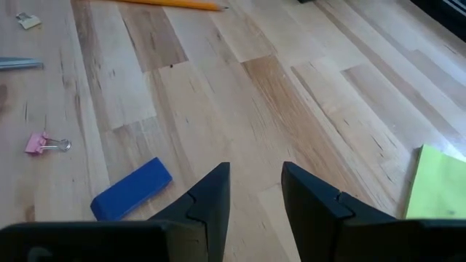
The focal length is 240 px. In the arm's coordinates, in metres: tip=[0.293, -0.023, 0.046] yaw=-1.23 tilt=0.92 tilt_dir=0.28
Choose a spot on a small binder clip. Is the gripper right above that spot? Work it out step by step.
Small binder clip: at (41, 143)
Where the gripper would land: (247, 206)
Offset right in the image ≈ -0.145 m
Offset up in the image ≈ 0.039 m
Image right, in the arm's axes = (cos(yaw), sin(yaw)) = (cos(-1.23), sin(-1.23)) = (0.334, -0.942)
Image up, in the arm's axes = (-sin(yaw), cos(yaw)) = (0.942, 0.334)
Move = offset right · image right + offset up · image up = -0.145 · (0.334, -0.942) + 0.039 · (0.942, 0.334) = (-0.012, 0.150) m
New position = tip + move = (0.293, -0.023) + (-0.012, 0.150) = (0.281, 0.127) m
Distance to move = √((-0.012)² + 0.150²) = 0.150 m
Lined up (within 0.02 m)? 0.150 ≥ 0.02, so no
